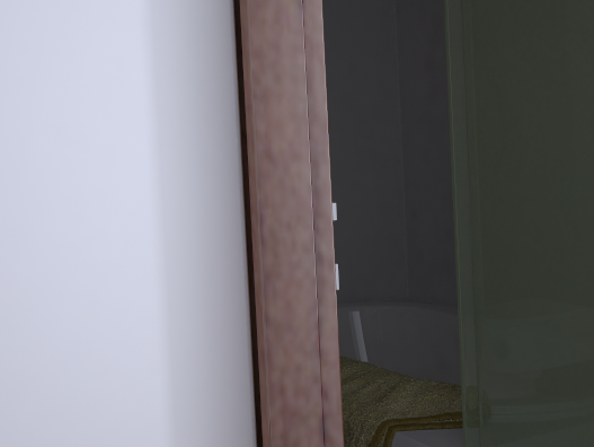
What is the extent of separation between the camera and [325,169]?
96 cm

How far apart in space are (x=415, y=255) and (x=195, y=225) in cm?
326

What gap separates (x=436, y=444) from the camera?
89.7 inches

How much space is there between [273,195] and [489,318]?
1280 mm

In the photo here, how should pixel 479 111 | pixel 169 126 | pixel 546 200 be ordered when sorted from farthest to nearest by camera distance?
pixel 479 111 → pixel 546 200 → pixel 169 126

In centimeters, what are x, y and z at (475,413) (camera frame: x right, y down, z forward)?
(39, 41, 219)

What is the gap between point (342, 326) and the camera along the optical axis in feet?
12.8

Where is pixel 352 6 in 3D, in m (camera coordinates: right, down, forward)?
(0.22, -0.88, 4.03)

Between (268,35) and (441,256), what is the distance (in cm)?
314

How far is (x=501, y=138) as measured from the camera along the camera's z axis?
2.02 m

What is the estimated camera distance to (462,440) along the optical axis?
2288mm

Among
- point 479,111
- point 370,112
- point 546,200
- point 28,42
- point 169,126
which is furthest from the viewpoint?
point 370,112

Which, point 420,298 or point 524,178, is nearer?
point 524,178

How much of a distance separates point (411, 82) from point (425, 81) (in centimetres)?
10

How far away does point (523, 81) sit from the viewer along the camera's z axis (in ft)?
6.38

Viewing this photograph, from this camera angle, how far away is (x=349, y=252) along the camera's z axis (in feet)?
13.4

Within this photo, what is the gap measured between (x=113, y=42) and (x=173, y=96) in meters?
0.07

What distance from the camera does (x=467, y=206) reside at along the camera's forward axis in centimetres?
215

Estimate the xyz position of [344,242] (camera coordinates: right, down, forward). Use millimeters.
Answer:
(194, 75, 4077)

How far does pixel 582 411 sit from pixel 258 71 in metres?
1.23

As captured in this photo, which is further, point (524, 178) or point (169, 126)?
point (524, 178)

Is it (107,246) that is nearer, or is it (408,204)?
(107,246)

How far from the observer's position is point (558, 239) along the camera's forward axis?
1.90 metres
